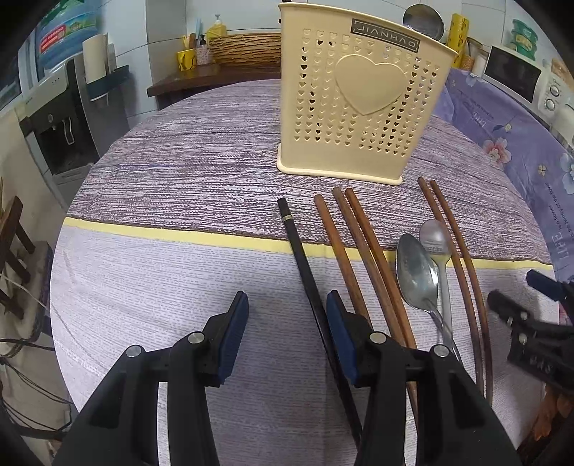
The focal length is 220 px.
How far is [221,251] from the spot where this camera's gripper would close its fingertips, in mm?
56

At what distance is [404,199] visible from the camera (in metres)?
0.193

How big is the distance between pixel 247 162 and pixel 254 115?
0.131m

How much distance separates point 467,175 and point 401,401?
1.150 ft

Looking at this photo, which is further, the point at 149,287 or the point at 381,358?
the point at 149,287

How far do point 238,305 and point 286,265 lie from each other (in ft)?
0.162

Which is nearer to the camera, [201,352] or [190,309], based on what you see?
[201,352]

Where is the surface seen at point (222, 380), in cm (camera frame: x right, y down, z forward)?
(-2.4, 5.1, 6.7)

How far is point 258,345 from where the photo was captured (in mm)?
112

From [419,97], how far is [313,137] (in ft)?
0.327

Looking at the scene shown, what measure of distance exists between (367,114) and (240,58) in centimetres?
68.0

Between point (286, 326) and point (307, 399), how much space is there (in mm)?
45

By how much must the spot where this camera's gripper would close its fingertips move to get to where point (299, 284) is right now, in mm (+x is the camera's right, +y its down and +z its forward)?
(8, -7, 6)

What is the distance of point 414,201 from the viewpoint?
0.633 ft

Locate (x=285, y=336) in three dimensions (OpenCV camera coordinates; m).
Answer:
(-0.001, 0.054, 0.117)

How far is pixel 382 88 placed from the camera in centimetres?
12.5

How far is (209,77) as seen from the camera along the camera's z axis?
21.29 inches

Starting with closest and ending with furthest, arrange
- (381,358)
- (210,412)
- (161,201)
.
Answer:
(381,358) → (210,412) → (161,201)

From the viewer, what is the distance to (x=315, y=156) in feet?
0.615

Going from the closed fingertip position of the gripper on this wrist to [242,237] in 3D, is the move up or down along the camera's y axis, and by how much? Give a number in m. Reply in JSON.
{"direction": "up", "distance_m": 0.037}

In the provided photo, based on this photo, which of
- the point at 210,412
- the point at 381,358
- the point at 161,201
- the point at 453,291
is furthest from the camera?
the point at 161,201

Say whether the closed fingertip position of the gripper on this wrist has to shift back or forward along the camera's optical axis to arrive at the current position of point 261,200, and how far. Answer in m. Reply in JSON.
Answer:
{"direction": "forward", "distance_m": 0.048}

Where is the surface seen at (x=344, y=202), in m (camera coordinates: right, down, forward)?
(0.047, -0.031, 0.175)

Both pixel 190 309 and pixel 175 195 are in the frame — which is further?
pixel 175 195

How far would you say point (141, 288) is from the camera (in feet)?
0.410

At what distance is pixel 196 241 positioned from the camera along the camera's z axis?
15.1cm

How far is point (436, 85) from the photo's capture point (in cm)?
11.2
